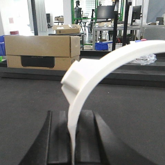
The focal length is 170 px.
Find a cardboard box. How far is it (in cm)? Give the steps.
Pixel: (42, 51)
Edges: (5, 51), (79, 53)
Span in pixels = √((79 - 5)² + (53 - 51)²) = 74 px
Actual span ≈ 49.4 cm
Distance from the camera = focal length × actual span / span in pixels = 170 × 49.4 / 74 = 113.5 cm
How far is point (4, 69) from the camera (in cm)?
114.9
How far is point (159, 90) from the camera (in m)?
0.915
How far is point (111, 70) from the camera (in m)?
0.089
